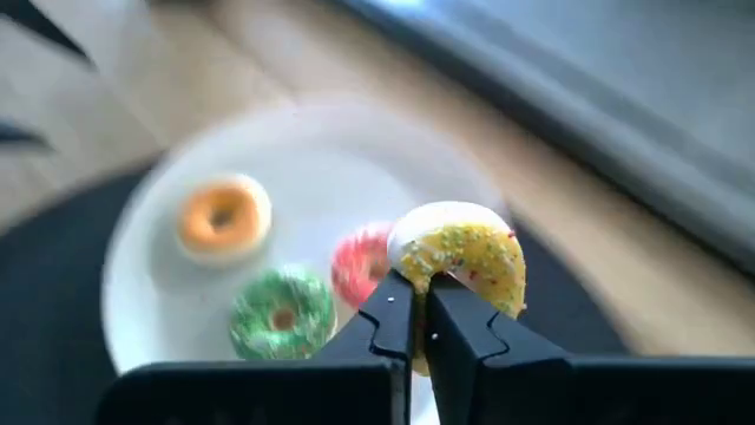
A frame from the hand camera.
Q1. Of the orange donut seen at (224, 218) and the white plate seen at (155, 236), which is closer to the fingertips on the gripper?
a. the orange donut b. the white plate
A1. a

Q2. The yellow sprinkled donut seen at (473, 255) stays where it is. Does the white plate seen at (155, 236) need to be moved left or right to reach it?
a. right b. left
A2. a

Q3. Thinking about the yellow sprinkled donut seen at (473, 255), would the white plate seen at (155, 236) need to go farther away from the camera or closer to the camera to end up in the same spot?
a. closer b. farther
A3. a

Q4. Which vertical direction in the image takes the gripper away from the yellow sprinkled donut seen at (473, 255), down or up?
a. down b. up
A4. a

